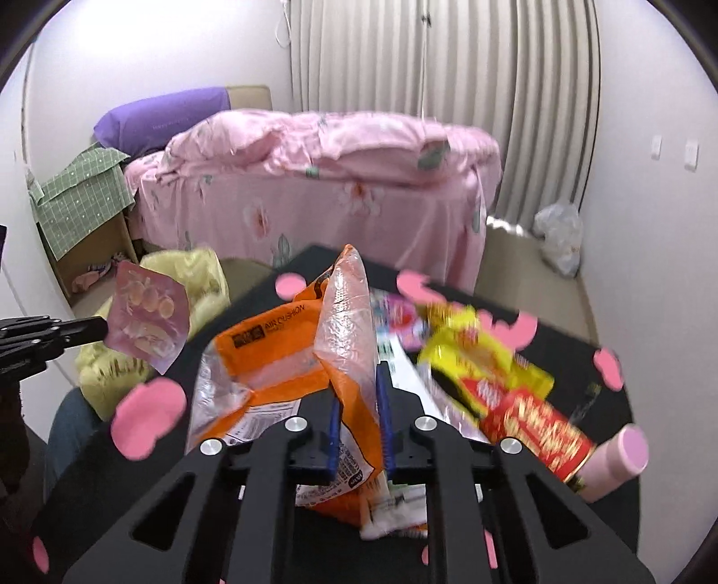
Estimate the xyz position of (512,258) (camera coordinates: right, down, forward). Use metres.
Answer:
(0.956, -0.269, 1.535)

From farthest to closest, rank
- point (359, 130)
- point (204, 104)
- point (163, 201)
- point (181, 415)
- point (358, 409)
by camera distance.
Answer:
point (204, 104), point (163, 201), point (359, 130), point (181, 415), point (358, 409)

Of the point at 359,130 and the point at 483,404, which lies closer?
the point at 483,404

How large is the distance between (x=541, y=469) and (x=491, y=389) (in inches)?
7.44

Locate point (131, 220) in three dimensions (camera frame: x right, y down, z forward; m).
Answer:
(-1.439, -0.514, 1.251)

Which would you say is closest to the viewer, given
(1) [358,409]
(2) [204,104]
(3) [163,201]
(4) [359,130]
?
(1) [358,409]

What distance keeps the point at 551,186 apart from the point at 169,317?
2.32 meters

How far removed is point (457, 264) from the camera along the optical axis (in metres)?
0.55

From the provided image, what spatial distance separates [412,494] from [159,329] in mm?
202

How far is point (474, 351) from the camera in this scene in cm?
24.0

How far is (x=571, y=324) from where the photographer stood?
1062 millimetres

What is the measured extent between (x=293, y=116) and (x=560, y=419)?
3.178 ft

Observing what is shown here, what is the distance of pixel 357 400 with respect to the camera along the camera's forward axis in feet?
0.31

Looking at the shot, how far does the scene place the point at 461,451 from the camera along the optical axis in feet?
0.21

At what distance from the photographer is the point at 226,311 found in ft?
0.95

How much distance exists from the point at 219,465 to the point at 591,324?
4.921 feet

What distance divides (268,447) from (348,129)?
0.59m

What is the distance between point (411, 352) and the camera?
26.3cm

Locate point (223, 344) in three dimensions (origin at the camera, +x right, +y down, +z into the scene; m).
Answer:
(-0.098, 0.030, 0.181)

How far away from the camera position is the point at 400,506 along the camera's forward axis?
0.373 ft

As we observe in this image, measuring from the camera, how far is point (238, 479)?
61 mm

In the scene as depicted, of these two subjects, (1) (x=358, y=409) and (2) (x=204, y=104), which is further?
(2) (x=204, y=104)

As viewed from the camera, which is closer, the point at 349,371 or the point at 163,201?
the point at 349,371
